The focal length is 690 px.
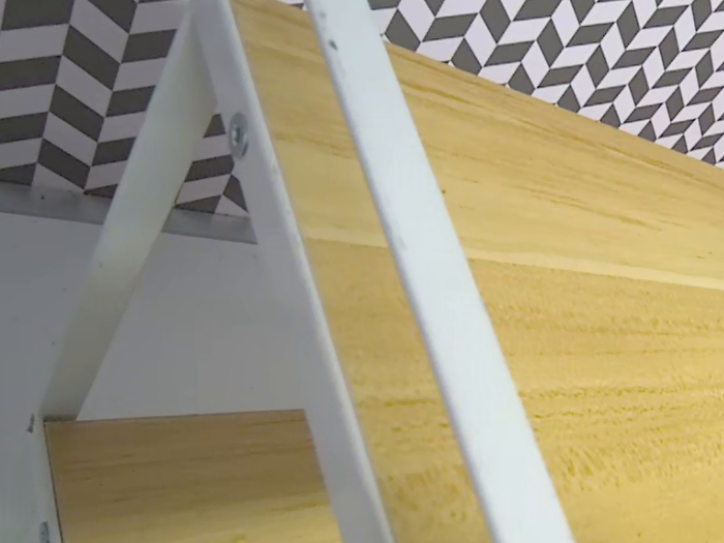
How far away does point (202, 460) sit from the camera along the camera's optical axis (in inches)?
11.30

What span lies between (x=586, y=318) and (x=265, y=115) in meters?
0.076

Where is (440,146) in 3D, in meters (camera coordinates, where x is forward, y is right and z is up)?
(0.166, 0.019, 0.026)

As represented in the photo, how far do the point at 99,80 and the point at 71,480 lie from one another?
10.94 inches

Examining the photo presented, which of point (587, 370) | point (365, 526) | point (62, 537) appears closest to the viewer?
point (365, 526)

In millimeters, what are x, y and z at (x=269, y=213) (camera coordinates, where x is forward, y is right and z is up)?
(133, -13, 8)

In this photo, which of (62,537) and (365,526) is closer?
(365,526)

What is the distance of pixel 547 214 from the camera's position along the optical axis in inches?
6.78

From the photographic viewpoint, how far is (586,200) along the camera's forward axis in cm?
18.4

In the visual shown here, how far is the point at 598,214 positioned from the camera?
183 millimetres

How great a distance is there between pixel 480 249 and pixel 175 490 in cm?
17.0

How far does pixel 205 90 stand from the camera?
0.174m

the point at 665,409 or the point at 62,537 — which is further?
the point at 62,537

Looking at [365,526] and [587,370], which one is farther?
[587,370]

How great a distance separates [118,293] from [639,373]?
0.475 ft

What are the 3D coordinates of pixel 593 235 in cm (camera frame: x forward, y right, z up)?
(17.6, 5.9, 0.9)

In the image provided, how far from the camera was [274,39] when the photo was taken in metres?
0.152

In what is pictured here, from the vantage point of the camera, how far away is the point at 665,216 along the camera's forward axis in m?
0.203

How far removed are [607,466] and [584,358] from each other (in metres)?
0.025

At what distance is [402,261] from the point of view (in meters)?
0.104

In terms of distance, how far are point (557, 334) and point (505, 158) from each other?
4.8 cm

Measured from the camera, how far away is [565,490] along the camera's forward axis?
0.412 ft

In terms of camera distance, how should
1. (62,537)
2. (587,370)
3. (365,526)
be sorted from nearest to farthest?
(365,526) → (587,370) → (62,537)
